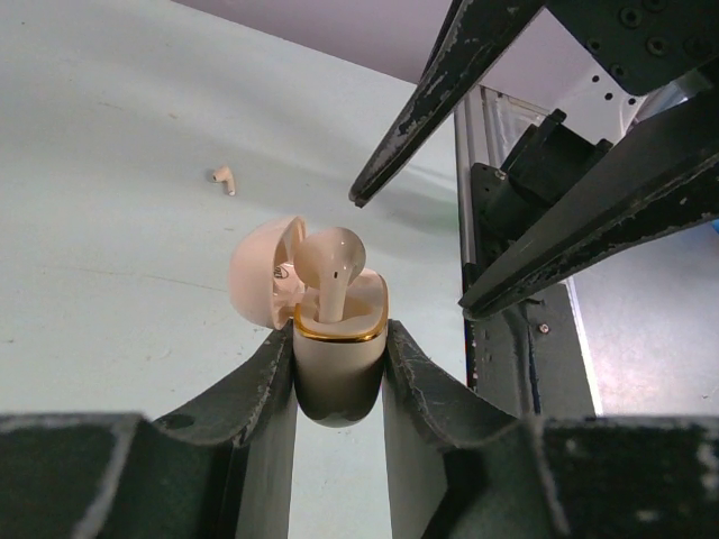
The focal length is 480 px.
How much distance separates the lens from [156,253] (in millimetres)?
399

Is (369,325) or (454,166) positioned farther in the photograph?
(454,166)

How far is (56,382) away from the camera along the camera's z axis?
1.035 feet

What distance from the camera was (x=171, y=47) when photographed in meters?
0.58

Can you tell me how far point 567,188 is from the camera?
44.8 centimetres

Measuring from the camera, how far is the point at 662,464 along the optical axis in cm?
3.1

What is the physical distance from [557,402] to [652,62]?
1.200 feet

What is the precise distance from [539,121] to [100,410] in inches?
27.50

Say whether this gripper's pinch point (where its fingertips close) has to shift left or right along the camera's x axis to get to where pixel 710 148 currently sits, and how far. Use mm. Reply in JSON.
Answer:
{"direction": "right", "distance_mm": 69}

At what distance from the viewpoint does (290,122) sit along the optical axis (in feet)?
1.84

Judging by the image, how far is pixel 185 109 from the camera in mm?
518

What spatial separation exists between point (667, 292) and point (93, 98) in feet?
2.23

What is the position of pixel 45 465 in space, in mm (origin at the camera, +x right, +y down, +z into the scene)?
(-21, 13, 31)

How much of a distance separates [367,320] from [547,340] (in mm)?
404

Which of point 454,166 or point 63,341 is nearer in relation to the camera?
point 63,341

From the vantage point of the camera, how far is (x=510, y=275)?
116 mm

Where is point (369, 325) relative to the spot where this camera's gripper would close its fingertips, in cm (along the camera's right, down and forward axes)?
(0.7, -0.6, -3.6)

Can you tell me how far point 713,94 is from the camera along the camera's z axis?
4.03 inches

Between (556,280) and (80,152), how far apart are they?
45.8 cm

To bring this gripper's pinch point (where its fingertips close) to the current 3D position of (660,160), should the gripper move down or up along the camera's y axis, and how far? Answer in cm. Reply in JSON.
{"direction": "up", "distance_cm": 4.2}

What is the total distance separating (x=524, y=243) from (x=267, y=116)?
1.593ft

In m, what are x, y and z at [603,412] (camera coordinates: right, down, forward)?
(0.222, 0.130, 0.441)

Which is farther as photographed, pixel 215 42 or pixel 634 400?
pixel 215 42

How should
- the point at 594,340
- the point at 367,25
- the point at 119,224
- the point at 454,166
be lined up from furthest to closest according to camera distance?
the point at 367,25 > the point at 454,166 > the point at 594,340 > the point at 119,224

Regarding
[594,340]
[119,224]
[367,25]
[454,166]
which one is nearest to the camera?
[119,224]

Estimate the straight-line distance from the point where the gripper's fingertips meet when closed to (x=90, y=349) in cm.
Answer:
26.5

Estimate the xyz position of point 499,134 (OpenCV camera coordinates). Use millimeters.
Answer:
(196, -190, 681)
